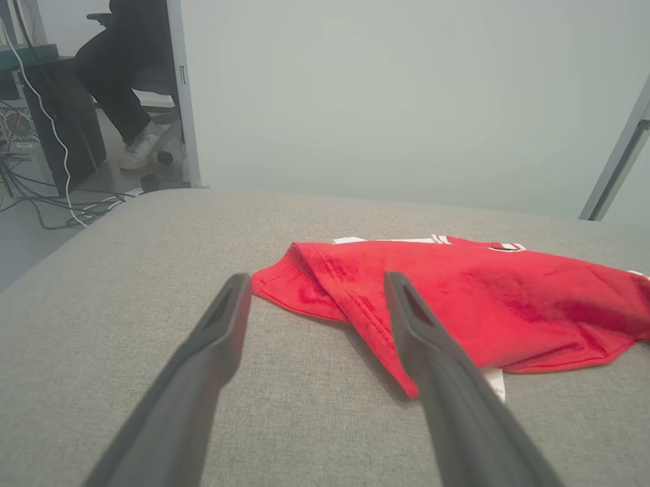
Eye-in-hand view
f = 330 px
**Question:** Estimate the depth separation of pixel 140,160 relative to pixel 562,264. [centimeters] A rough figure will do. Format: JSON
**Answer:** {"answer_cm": 143}

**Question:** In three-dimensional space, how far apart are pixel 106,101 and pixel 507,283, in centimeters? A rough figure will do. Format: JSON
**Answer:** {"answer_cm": 181}

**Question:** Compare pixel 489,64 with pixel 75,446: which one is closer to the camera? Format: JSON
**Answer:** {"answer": "pixel 75,446"}

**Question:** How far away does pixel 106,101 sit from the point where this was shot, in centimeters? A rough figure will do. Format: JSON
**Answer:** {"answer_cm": 150}

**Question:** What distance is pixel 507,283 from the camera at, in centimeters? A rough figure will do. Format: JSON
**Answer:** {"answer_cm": 26}

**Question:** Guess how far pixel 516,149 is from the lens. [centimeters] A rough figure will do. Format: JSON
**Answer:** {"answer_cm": 77}

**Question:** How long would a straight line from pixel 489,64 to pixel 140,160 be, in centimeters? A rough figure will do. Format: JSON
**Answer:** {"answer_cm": 163}

